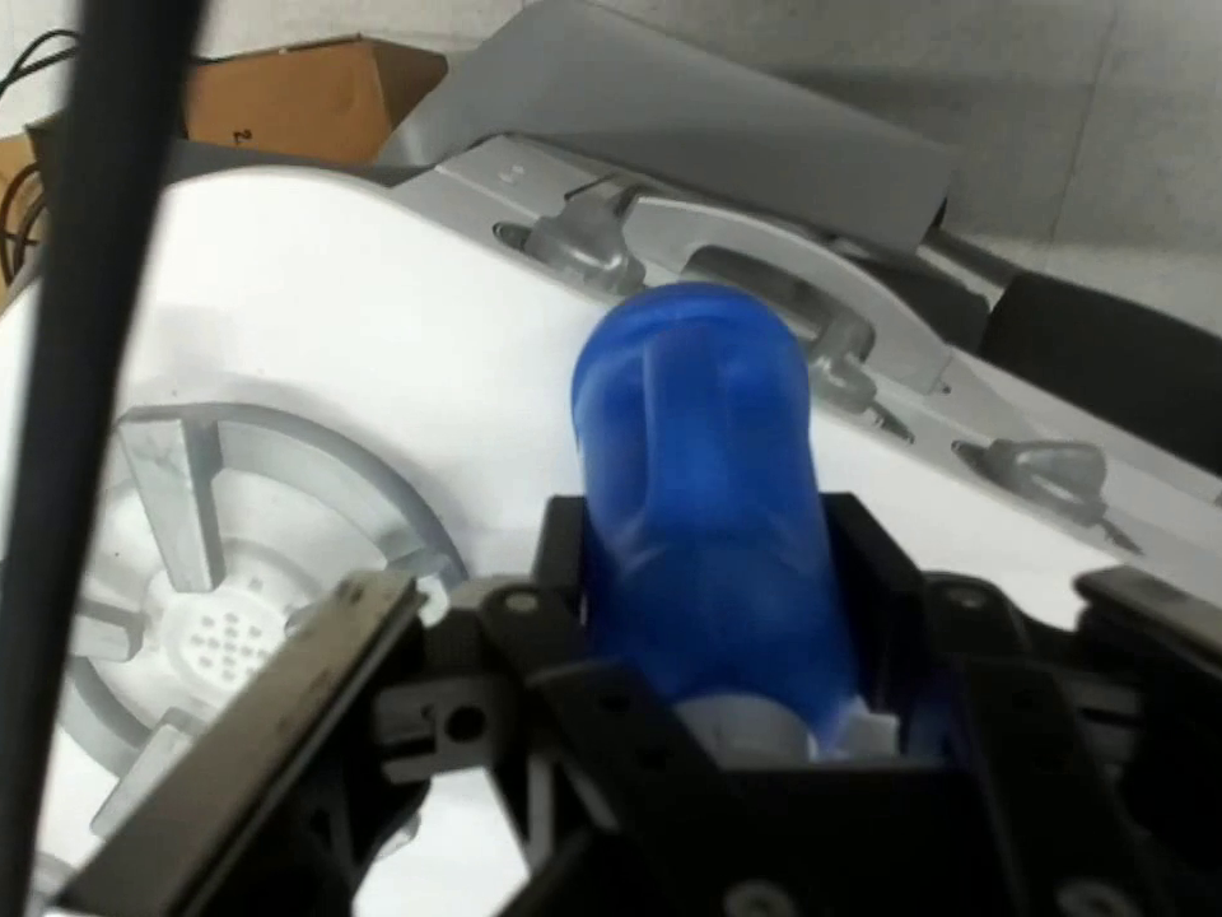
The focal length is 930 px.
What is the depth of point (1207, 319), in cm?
108.5
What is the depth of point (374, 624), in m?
0.117
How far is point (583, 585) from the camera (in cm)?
14.0
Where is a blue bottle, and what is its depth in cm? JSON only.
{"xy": [716, 613], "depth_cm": 12.6}
